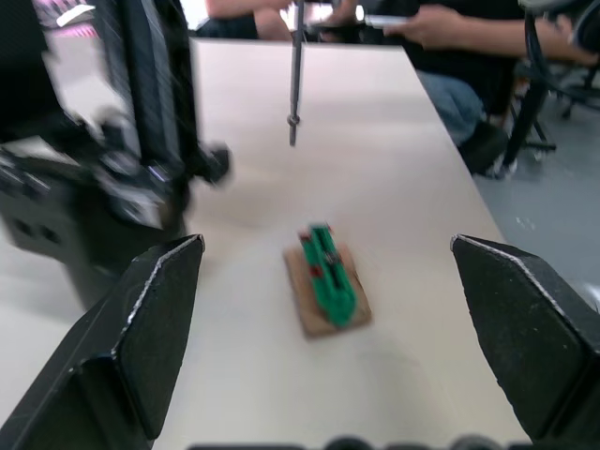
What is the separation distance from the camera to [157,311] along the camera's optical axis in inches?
2.72

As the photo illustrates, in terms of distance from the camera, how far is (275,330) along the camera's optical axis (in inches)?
5.73

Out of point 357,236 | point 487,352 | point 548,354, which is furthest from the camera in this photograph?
point 357,236

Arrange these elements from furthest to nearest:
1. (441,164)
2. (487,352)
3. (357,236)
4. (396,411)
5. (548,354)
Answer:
(441,164) > (357,236) > (396,411) > (487,352) > (548,354)

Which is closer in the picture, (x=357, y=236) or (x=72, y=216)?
(x=72, y=216)

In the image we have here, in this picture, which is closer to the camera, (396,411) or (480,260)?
(480,260)

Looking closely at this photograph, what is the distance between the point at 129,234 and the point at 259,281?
0.066m

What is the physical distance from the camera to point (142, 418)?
0.063m

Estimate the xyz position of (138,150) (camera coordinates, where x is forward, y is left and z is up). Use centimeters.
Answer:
(10.4, 4.6, 2.0)

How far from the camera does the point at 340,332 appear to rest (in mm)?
145

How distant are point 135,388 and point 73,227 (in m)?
0.061

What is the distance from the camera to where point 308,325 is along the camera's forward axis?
14.3cm

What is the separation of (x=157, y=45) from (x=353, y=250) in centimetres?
12.5

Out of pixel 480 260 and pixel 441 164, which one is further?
pixel 441 164

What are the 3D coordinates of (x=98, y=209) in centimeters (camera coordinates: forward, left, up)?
(10.5, 5.8, 0.4)

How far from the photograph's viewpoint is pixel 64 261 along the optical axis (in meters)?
0.114

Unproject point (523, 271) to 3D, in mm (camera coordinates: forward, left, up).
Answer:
(72, -43, -9)

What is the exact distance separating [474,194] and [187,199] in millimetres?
181

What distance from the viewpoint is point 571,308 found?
6.3cm

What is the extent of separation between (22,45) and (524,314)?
15.3 cm

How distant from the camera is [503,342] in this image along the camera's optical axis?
0.078 metres

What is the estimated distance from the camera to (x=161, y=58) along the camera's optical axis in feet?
0.303
